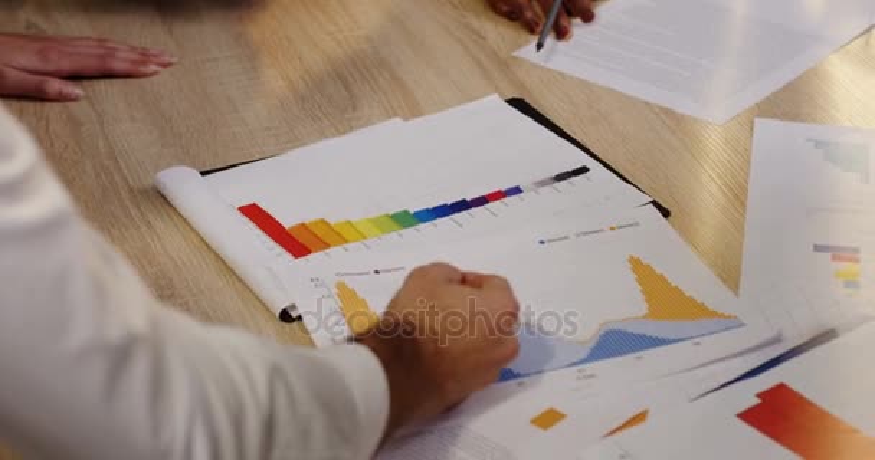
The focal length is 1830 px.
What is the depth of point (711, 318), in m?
1.03
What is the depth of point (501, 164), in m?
1.16
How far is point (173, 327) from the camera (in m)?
0.81
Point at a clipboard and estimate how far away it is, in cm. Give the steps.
Pixel: (537, 120)
Endpoints: (200, 171), (667, 210)
Size in pixels = sqrt((667 - 200)^2 + (210 - 171)^2) = 469 px
Physical size ≈ 31.0 cm
Distance from the camera = focal length * physical size / size in pixels = 1830 * 31.0 / 469 = 121.0 cm
